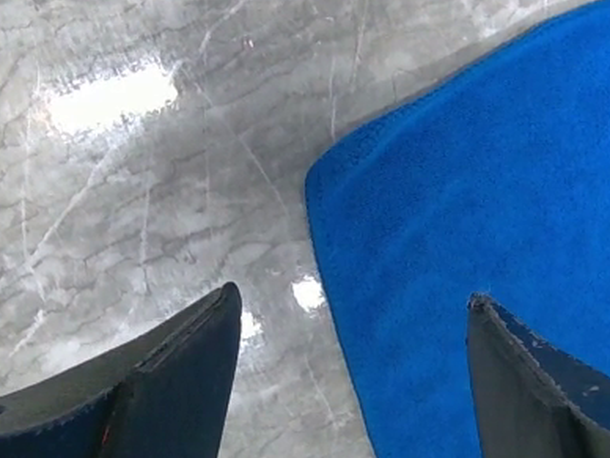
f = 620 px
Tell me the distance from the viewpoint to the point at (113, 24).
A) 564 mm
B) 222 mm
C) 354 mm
B
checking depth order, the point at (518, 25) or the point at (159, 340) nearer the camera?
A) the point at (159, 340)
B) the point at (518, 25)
A
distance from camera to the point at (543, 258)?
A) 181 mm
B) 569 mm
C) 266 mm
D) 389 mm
C
